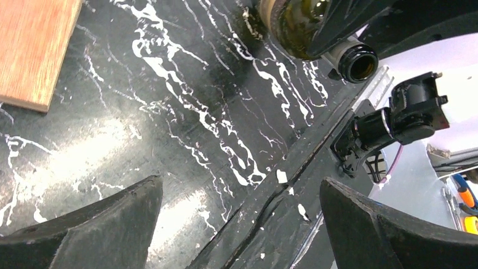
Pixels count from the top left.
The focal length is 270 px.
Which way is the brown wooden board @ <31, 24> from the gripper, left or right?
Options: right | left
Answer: left
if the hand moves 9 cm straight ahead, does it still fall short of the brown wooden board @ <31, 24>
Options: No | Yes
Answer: Yes
